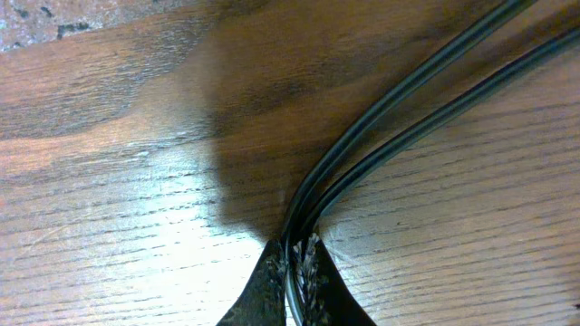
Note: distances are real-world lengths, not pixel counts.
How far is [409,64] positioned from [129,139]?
0.08m

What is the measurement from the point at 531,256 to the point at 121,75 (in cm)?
14.1

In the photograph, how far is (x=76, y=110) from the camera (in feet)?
0.26

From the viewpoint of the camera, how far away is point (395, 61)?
3.00 inches

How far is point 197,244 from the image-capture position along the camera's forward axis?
0.317ft

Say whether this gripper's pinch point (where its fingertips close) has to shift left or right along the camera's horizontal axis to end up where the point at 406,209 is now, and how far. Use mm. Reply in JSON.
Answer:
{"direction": "right", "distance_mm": 38}

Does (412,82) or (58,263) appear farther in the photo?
(58,263)

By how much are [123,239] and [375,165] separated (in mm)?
83

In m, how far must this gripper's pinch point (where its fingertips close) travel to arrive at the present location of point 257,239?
0.01

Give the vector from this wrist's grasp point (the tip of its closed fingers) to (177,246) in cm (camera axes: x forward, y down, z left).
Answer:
(0.2, -0.7, 3.6)

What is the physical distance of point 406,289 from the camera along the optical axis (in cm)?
10.4

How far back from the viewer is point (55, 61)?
7.6 centimetres

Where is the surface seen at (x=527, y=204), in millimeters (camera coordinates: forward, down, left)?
(92, 13, -76)

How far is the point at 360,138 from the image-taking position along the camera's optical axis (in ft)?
0.28

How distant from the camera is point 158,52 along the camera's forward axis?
0.07m

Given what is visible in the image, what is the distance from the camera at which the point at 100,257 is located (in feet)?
0.32

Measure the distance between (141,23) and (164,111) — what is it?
0.02 metres

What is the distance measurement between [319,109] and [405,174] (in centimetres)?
3.3

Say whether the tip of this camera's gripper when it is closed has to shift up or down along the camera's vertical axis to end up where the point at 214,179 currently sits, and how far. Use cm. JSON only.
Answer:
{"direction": "up", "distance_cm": 2.9}

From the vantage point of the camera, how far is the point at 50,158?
0.09 metres

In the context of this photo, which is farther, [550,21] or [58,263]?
[58,263]

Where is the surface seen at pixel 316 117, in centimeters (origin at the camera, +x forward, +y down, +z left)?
(8.1, -1.2, -0.8)

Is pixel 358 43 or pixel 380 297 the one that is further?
pixel 380 297

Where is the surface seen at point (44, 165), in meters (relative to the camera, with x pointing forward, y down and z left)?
(0.086, 0.001, 0.072)

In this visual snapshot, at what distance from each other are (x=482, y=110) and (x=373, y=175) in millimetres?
35
